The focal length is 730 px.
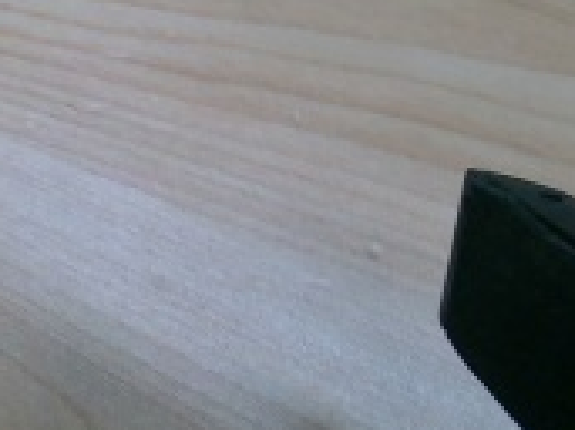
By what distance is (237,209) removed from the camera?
14.7cm

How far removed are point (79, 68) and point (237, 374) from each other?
0.077 metres

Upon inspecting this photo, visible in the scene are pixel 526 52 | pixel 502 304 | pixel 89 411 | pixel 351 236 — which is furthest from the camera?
pixel 526 52

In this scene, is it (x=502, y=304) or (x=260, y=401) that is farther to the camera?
(x=260, y=401)

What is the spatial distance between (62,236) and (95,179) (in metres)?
0.015

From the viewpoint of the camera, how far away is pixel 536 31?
186 mm

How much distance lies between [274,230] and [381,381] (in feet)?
0.110

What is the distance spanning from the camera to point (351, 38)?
17.6 centimetres

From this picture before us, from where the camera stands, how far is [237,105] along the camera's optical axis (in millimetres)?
160

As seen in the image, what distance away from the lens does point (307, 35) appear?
174mm

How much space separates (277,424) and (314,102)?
7.1 cm

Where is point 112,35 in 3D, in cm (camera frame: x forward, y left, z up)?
(16.5, 4.0, 4.2)

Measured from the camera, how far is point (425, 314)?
0.143 m

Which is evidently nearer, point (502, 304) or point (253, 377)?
point (502, 304)

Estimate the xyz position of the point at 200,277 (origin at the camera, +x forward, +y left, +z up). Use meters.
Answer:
(0.138, 0.017, -0.012)

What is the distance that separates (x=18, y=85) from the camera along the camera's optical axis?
0.503ft

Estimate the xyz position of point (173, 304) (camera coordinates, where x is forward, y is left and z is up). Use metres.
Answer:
(0.135, 0.021, -0.016)

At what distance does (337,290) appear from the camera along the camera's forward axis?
0.467 feet

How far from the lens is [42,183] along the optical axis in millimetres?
142

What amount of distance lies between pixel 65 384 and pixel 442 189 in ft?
0.276

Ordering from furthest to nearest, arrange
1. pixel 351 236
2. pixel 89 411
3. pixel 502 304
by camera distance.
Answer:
pixel 351 236 > pixel 89 411 > pixel 502 304

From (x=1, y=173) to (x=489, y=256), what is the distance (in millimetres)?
94
